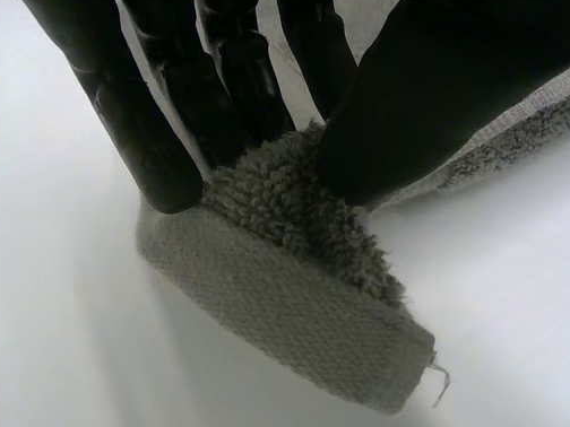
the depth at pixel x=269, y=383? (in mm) 192
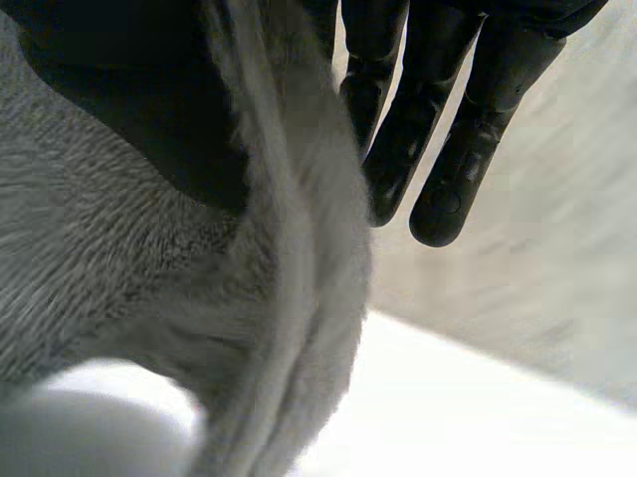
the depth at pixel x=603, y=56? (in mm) 486
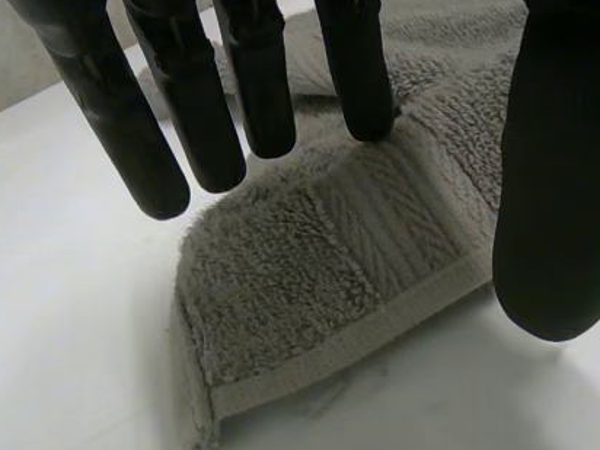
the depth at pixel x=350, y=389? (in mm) 136
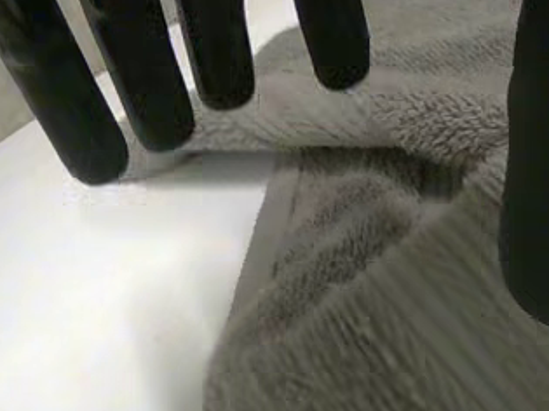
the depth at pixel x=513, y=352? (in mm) 147
